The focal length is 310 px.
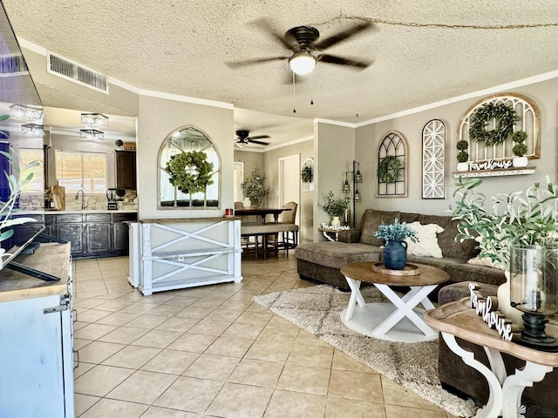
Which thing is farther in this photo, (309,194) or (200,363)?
(309,194)

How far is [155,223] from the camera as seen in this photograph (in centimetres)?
391

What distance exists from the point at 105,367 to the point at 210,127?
3213 millimetres

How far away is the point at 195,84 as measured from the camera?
3799mm

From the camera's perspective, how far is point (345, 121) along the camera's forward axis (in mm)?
5645

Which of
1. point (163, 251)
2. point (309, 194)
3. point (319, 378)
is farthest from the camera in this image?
point (309, 194)

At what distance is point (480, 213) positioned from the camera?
4.76 feet

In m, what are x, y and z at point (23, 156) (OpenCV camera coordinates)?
(-1.45, -0.30, 1.79)

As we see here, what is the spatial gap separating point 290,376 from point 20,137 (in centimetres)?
212

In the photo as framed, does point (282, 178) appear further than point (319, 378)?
Yes

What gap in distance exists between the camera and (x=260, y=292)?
3967 mm

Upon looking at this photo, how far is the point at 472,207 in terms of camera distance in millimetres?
1444

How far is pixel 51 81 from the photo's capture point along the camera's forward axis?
289 centimetres

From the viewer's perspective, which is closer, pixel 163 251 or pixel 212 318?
pixel 212 318

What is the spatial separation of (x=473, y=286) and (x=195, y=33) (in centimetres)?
274

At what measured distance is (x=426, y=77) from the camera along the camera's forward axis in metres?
3.59

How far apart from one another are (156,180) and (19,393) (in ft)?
10.5

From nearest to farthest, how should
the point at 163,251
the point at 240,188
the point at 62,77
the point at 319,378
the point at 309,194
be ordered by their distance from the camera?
the point at 319,378
the point at 62,77
the point at 163,251
the point at 309,194
the point at 240,188

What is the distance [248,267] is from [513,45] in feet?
14.5

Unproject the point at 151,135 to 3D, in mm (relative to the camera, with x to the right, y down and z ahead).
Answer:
(-1650, -952, 4066)

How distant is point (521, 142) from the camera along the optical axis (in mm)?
3557

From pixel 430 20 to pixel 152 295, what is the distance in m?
3.96

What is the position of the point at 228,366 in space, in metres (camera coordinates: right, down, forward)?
(-0.35, 1.10, 2.21)
